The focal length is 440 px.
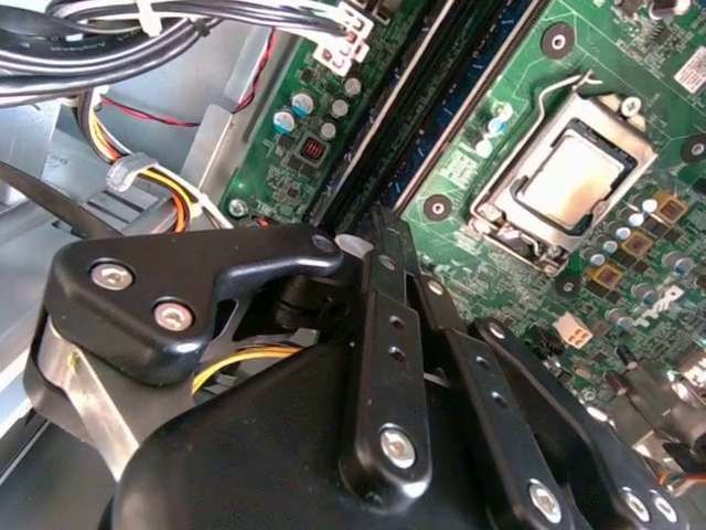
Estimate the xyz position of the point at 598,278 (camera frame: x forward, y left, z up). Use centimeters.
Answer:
(19.5, -11.1, -0.8)

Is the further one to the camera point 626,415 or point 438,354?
point 626,415

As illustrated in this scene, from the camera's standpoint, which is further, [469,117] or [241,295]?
[469,117]

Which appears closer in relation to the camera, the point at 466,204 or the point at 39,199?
the point at 39,199

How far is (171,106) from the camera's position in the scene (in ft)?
0.598

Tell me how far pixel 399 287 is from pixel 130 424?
0.231 ft

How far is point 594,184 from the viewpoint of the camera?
176 mm

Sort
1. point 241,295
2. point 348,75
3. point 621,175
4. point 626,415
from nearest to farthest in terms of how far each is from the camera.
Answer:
point 241,295 → point 348,75 → point 621,175 → point 626,415

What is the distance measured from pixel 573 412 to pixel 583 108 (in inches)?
4.64

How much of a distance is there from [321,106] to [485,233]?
8.7cm

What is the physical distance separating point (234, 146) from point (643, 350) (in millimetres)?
224

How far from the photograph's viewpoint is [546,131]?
0.167 metres

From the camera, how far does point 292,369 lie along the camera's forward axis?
7.9 centimetres

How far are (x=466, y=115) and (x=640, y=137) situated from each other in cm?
7.1

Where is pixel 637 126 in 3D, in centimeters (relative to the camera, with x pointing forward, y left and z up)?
(16.9, -11.2, 5.3)

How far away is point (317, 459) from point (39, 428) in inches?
5.99

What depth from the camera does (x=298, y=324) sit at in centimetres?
11.5

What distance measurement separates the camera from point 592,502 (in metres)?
0.084

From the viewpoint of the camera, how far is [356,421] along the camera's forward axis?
0.067m

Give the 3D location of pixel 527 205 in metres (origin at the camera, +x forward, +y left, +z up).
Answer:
(0.182, -0.073, 0.023)

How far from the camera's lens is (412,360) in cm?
8.6

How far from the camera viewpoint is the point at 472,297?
208mm

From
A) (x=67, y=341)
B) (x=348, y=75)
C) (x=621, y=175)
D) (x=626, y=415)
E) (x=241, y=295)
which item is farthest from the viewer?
(x=626, y=415)
